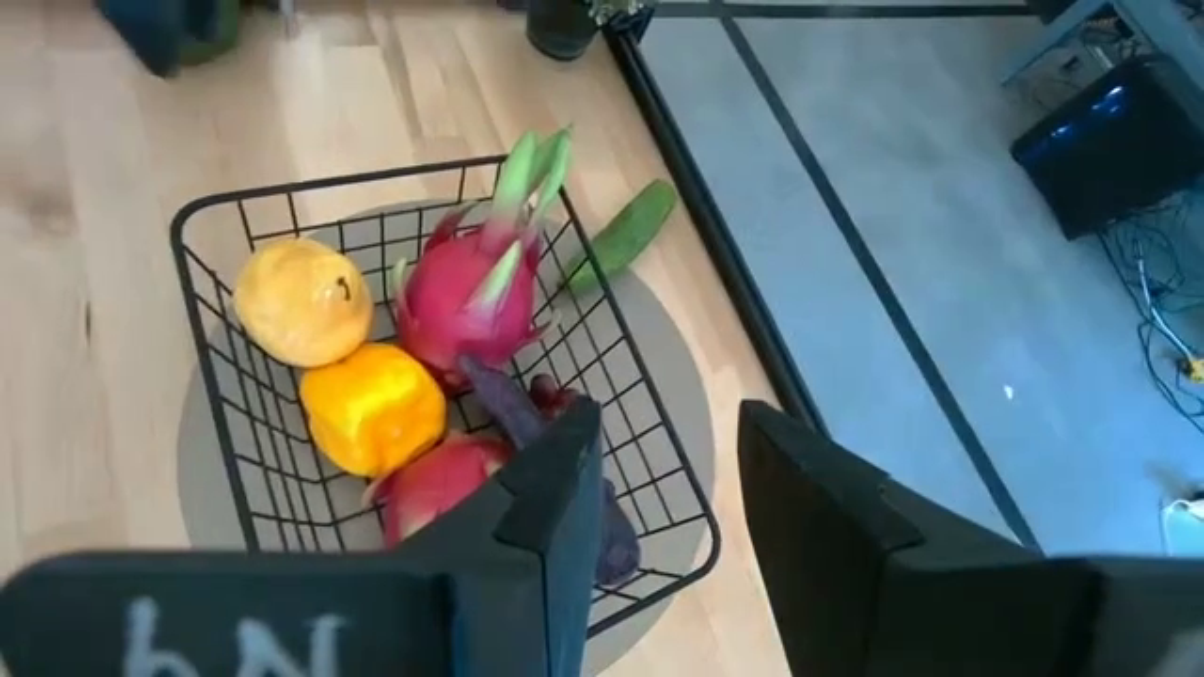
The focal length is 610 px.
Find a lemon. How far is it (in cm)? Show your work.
Pixel: (303, 301)
Edges: (253, 251), (352, 350)
Apparent size = √((352 - 253)² + (350 - 251)²) = 140 px
Real size ≈ 7.7 cm
Depth = focal length · real size / apparent size = 610 · 7.7 / 140 = 33.5 cm
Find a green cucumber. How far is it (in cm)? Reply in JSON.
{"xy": [619, 236], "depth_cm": 52.7}
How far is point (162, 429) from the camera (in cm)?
37.6
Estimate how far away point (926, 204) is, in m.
2.130
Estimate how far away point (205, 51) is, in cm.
48.2
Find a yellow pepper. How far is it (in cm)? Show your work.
Pixel: (371, 414)
Edges: (312, 438), (435, 381)
Apparent size = √((435 - 312)² + (438 - 381)²) = 136 px
Real size ≈ 8.2 cm
Depth = focal length · real size / apparent size = 610 · 8.2 / 136 = 36.8 cm
